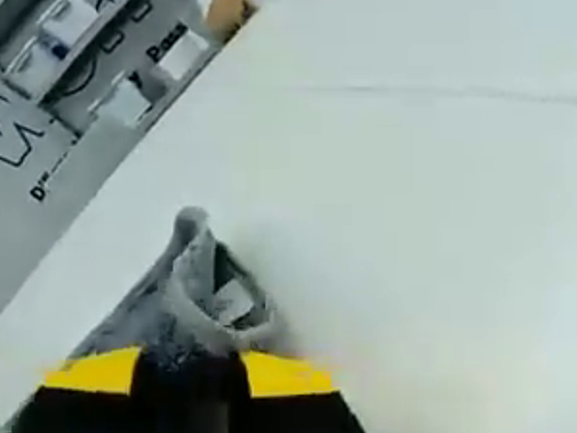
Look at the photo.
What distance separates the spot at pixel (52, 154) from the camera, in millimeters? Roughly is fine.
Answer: 2376
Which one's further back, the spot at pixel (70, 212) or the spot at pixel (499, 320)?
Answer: spot at pixel (70, 212)
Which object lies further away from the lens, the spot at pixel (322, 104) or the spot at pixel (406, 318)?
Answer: spot at pixel (322, 104)
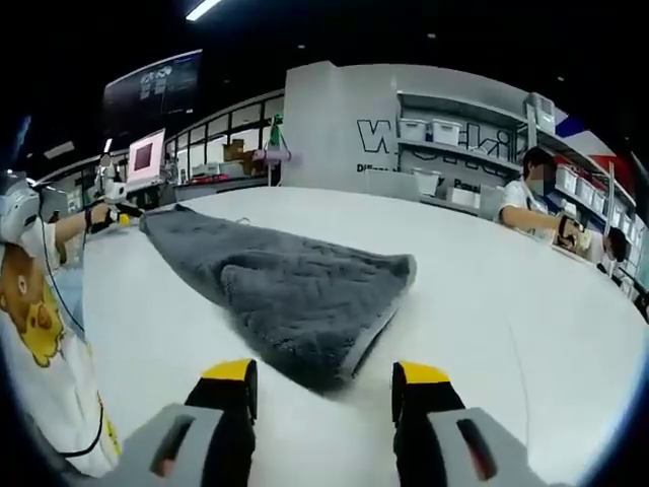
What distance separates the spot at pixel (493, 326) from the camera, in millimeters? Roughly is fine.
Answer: 166
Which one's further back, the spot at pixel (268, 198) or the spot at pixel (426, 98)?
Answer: spot at pixel (426, 98)
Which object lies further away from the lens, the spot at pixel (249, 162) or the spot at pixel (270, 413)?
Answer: spot at pixel (249, 162)
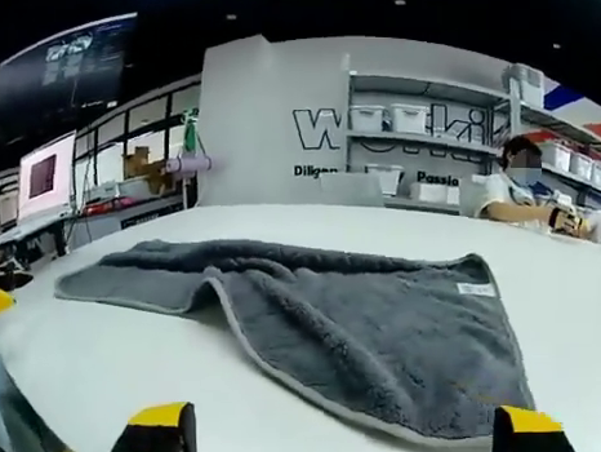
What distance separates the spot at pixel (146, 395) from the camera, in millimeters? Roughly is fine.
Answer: 156
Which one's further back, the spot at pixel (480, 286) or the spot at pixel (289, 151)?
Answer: spot at pixel (289, 151)
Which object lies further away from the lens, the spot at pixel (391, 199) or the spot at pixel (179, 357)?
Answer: spot at pixel (391, 199)
